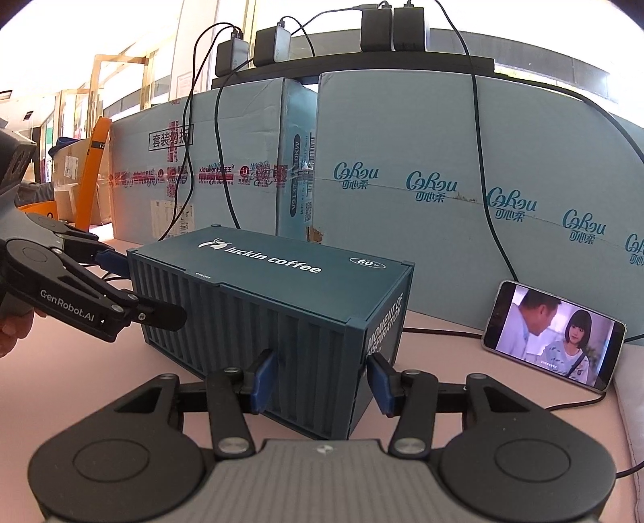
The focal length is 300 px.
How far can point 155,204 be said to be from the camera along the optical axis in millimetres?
492

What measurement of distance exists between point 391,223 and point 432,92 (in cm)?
15.6

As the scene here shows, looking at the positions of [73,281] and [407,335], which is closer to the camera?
[73,281]

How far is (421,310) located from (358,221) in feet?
0.421

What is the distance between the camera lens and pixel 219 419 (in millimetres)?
65

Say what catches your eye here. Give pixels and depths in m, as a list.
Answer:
- phone (554,336): 0.234 m

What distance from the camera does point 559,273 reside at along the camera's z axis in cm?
24.3

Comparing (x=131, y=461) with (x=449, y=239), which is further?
(x=449, y=239)

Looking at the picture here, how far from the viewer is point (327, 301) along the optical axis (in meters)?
0.142

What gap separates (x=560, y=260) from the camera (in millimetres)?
239

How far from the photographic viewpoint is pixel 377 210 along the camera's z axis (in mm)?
328

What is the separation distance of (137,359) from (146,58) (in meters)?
3.980

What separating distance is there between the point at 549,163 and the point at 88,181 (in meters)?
0.742

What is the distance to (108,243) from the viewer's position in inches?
21.80

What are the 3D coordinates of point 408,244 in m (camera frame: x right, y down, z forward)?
(0.096, -0.046, 0.323)

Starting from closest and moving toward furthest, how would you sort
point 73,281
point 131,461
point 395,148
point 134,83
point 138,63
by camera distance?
1. point 131,461
2. point 73,281
3. point 395,148
4. point 138,63
5. point 134,83

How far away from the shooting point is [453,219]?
0.946 feet

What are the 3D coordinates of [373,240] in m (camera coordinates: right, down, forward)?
(0.060, -0.052, 0.343)
